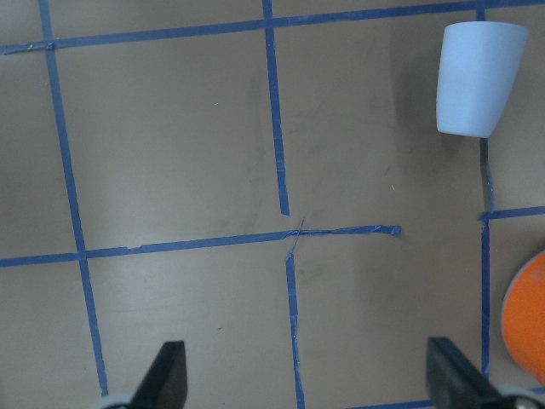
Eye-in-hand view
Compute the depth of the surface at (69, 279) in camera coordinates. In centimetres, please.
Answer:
47.9 cm
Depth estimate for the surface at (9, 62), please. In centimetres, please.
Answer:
43.7 cm
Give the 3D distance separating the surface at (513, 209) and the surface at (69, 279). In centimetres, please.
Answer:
54.2 cm
